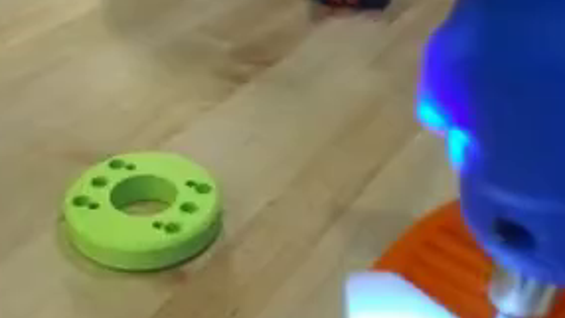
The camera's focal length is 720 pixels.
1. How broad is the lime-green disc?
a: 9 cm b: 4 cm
a
